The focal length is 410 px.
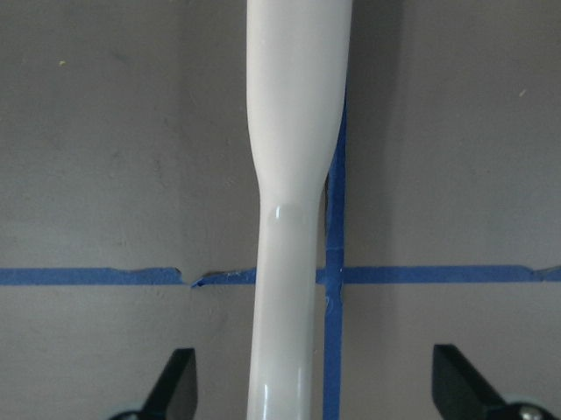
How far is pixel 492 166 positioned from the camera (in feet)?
0.678

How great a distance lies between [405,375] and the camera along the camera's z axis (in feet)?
0.759

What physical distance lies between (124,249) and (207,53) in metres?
0.110

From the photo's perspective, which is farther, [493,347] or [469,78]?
[493,347]

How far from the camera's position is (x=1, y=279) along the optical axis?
0.728 feet

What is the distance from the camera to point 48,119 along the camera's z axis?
20.4cm

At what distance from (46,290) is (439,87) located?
0.232 metres

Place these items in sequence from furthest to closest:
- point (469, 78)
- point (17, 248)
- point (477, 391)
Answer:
point (17, 248) → point (469, 78) → point (477, 391)

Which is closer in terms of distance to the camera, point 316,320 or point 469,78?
point 469,78

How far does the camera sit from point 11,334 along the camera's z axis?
0.750 feet

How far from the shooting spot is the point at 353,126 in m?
0.203

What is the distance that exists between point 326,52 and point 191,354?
11.8cm

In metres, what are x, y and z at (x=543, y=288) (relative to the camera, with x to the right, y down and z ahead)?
(0.142, 0.042, 0.220)

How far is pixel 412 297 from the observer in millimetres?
222

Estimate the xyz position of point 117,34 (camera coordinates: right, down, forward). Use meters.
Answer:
(-0.079, -0.085, 0.195)

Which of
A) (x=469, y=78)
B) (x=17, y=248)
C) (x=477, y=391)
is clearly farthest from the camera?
(x=17, y=248)

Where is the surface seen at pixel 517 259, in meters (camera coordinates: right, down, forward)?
(0.126, 0.026, 0.217)

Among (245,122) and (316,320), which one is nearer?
(245,122)

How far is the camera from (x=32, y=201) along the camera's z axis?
213mm

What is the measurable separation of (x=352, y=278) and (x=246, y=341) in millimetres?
69

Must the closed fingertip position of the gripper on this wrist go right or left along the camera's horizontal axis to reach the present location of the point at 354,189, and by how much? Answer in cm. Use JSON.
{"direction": "right", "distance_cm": 2.5}

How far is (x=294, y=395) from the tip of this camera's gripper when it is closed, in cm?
1.6

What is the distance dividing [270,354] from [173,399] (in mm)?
50

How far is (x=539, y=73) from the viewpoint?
0.197 m

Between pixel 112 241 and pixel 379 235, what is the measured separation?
14.2cm

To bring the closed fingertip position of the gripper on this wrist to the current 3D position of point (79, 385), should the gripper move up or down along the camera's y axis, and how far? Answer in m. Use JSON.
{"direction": "down", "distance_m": 0.043}

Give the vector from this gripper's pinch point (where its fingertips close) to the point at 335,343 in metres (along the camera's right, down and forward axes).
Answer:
(0.018, 0.016, 0.067)
